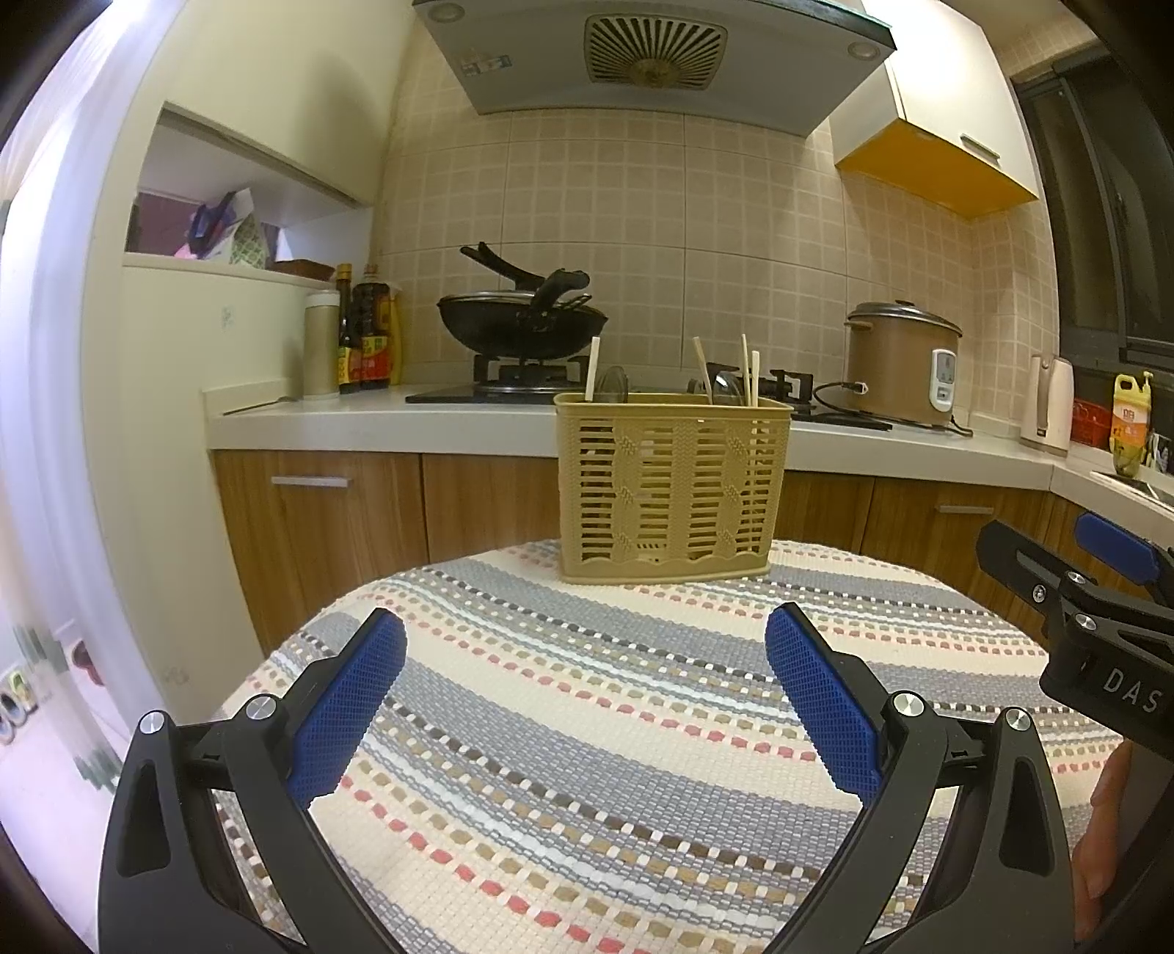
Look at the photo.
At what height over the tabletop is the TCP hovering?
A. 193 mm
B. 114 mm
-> B
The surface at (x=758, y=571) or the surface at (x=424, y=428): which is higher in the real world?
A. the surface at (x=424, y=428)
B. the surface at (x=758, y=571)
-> A
